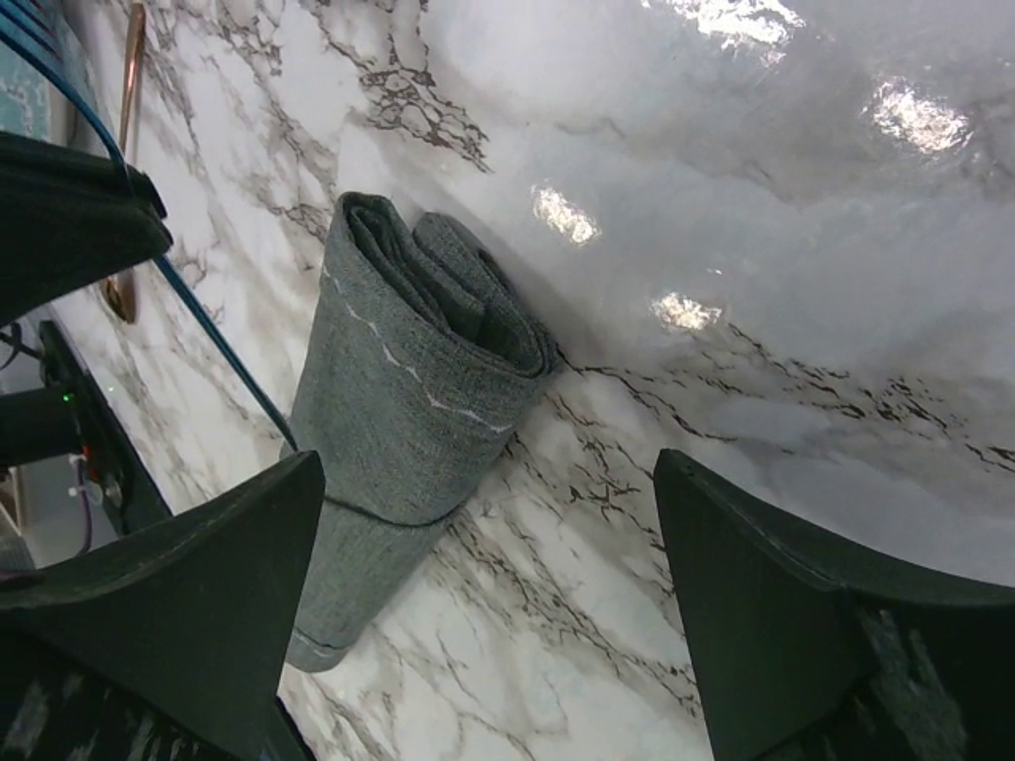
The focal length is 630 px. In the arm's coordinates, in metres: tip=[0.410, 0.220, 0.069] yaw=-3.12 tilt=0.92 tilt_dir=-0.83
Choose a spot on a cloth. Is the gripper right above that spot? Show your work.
Cloth: pixel (428, 357)
Where the gripper would land: (603, 418)
Error right in the image ≈ -0.036 m
Error up in the image ≈ 0.021 m
Image right, in the arm's axes = (cos(yaw), sin(yaw)) = (cos(-3.12), sin(-3.12)) = (-1.000, -0.022)
Image up, in the arm's axes = (-sin(yaw), cos(yaw)) = (0.022, -1.000)
Move = error right * image right + error up * image up = -0.036 * (-1.000, -0.022) + 0.021 * (0.022, -1.000) = (0.036, -0.020) m
Target = tip + move = (0.410, 0.220) + (0.036, -0.020) = (0.446, 0.200) m
Distance to move = sqrt(0.036^2 + (-0.020)^2) = 0.041 m
Lined up (within 0.02 m)? 0.041 >= 0.02, so no
